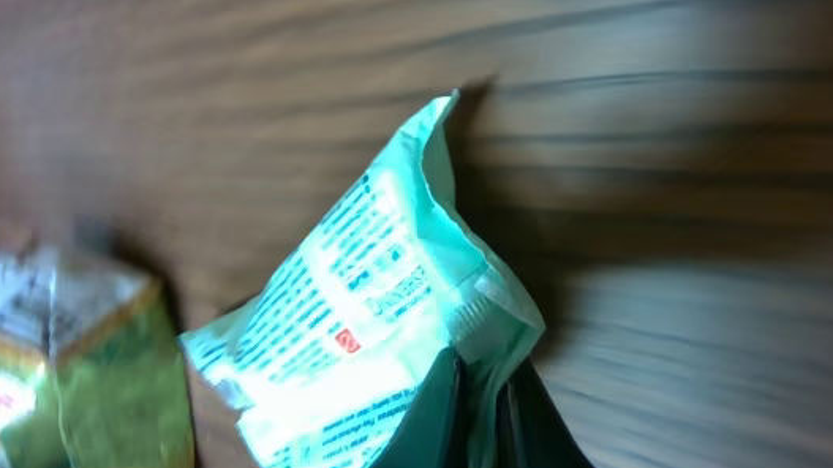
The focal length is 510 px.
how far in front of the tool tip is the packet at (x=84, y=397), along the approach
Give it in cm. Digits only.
4.4
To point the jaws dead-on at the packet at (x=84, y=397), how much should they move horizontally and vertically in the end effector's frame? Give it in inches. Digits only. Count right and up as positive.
(-4.9, -2.1)
